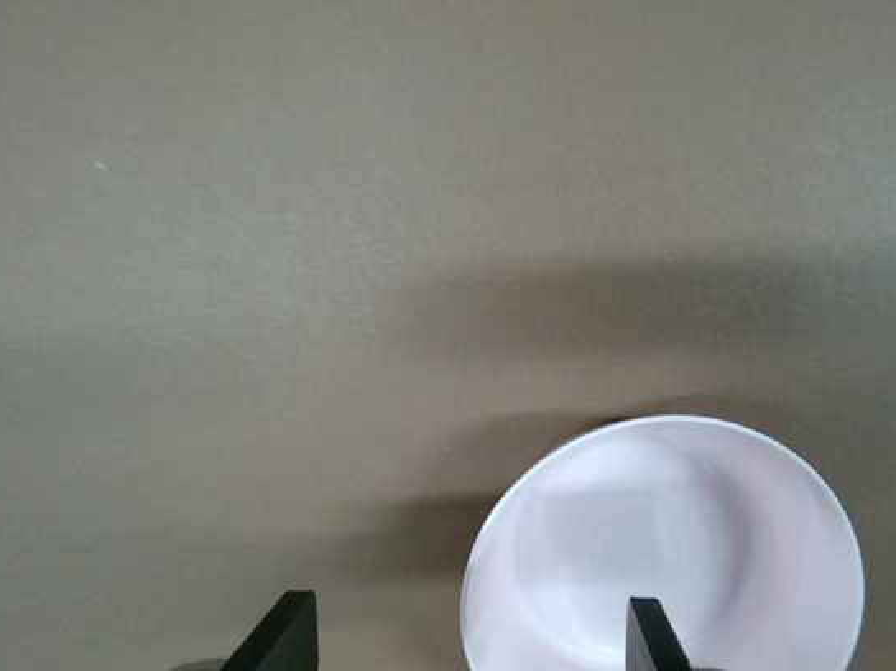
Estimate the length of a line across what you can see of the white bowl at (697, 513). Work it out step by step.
Physical span ≈ 11.9 cm
Edges: (464, 642), (851, 533)
Span in pixels = √((851 − 464)² + (642 − 533)²) = 402 px
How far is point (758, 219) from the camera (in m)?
0.209
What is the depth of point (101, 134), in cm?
19.9
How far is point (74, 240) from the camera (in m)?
0.205
